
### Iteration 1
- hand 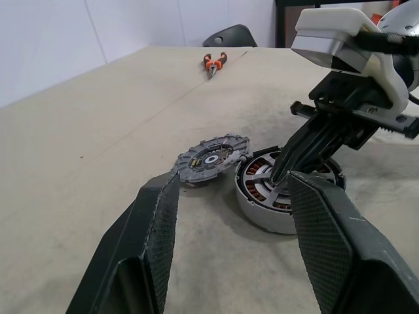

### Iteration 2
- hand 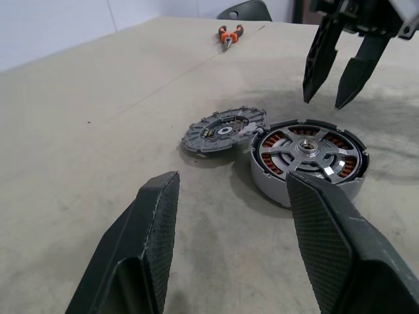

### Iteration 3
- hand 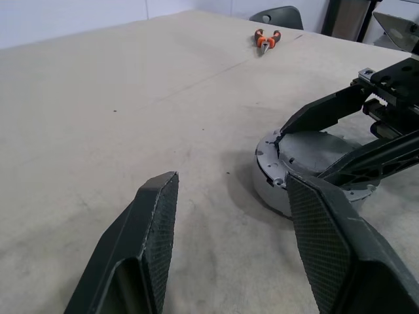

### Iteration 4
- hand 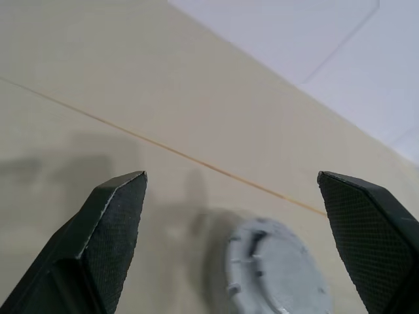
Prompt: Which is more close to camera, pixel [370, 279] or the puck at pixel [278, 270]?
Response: pixel [370, 279]

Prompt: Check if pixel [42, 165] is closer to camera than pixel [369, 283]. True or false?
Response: false

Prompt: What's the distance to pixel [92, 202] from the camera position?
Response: approximately 6.9 cm

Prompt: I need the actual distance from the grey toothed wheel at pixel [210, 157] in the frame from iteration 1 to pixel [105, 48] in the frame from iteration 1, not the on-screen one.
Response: approximately 71.5 cm

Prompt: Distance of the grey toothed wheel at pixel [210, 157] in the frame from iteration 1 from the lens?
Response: approximately 29.0 cm

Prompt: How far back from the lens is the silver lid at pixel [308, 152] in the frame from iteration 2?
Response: approximately 21.1 cm

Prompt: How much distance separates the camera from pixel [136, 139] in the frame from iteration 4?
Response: approximately 24.6 cm

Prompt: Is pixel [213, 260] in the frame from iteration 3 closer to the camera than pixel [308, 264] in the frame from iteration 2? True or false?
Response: false

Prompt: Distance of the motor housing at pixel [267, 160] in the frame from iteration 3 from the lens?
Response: approximately 20.4 cm

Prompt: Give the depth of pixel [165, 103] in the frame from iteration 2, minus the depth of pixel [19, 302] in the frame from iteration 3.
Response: 21.7 cm

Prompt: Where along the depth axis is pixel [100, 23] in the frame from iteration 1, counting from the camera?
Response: approximately 78.2 cm

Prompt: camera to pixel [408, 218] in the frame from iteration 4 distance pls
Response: approximately 6.4 cm

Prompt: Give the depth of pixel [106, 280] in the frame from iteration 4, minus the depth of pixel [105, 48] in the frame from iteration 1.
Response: -74.8 cm

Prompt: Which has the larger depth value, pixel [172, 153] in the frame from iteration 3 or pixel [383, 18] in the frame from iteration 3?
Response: pixel [172, 153] in the frame from iteration 3

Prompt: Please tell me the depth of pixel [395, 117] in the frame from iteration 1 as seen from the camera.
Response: approximately 17.4 cm

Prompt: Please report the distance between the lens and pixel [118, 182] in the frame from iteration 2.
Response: approximately 24.9 cm

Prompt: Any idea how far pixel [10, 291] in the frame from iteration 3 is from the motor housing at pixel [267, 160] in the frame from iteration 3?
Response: approximately 19.5 cm

